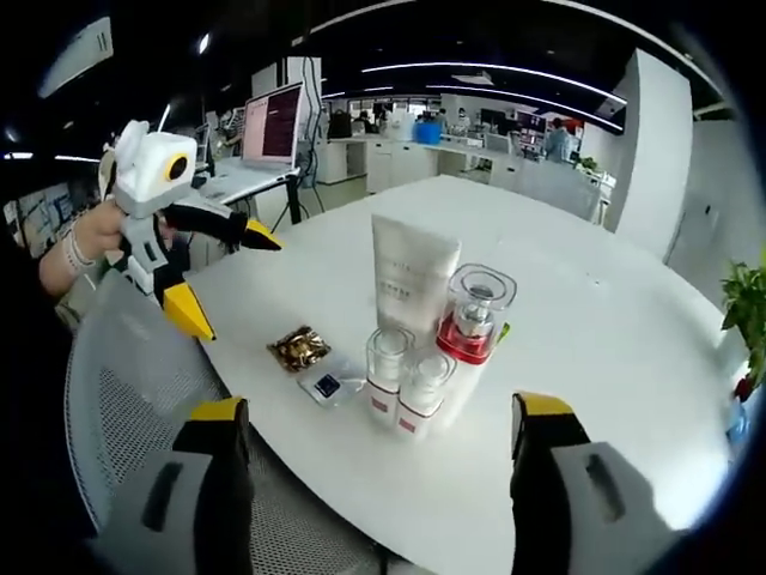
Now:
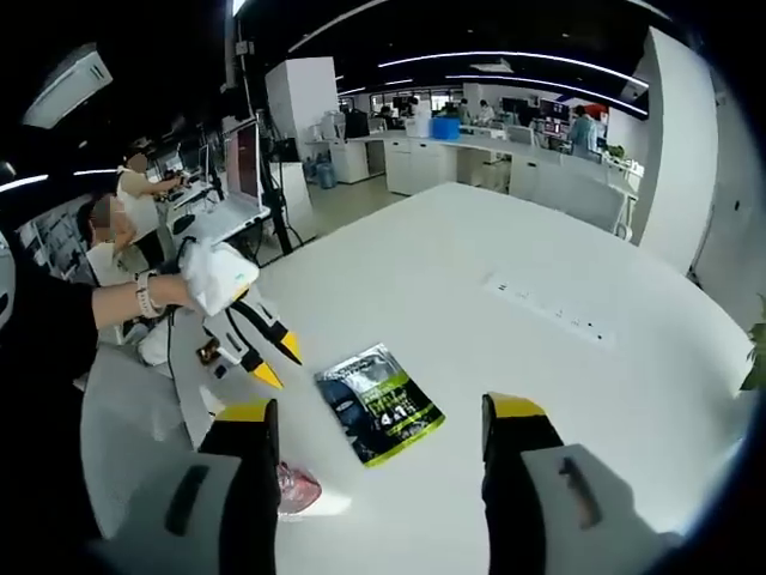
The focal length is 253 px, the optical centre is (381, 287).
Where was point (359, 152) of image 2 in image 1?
[340, 153]
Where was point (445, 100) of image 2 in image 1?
[423, 108]
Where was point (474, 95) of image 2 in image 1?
[452, 105]
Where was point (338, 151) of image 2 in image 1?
[319, 151]
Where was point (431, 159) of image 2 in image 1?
[413, 162]
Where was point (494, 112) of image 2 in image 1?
[471, 122]
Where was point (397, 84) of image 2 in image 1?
[377, 91]
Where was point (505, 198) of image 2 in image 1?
[493, 189]
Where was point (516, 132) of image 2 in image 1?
[494, 140]
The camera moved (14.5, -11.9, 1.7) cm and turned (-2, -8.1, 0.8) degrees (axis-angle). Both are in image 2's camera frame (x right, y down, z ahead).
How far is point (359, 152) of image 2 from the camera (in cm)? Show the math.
Same point in image 1: (340, 153)
Lens distortion: too large to triangulate
Estimated depth ≈ 318.5 cm
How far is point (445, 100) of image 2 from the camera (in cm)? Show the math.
Same point in image 1: (423, 108)
Lens distortion: too large to triangulate
Estimated depth ≈ 403.9 cm
